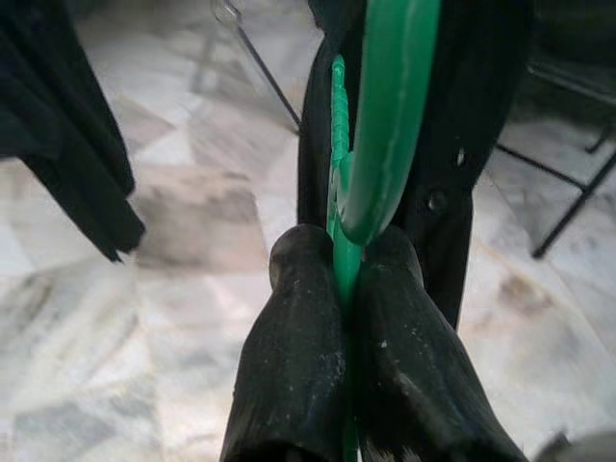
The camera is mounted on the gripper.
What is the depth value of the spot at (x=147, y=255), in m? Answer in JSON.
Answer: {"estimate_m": 0.864}
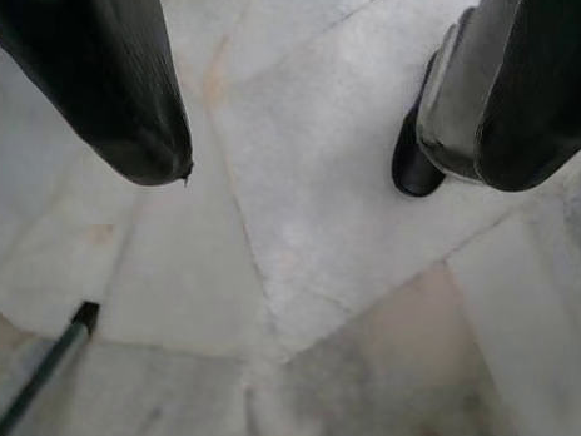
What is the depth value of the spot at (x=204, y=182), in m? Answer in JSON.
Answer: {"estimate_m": 0.599}
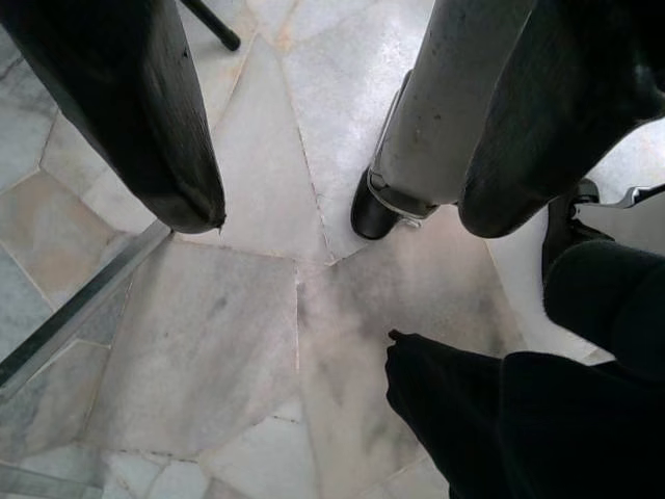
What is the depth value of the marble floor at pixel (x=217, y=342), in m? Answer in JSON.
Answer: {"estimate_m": 0.595}
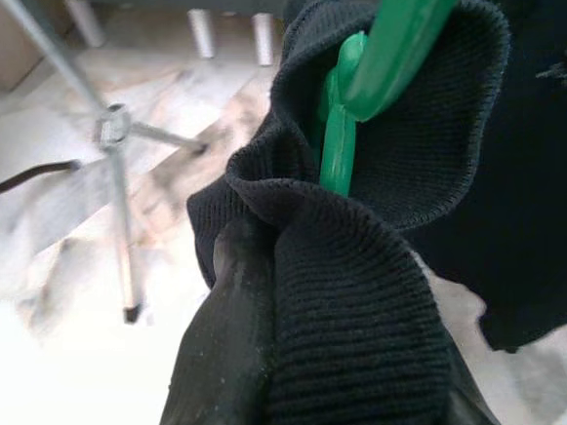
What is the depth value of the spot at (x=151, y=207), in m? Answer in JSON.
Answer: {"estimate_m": 0.849}
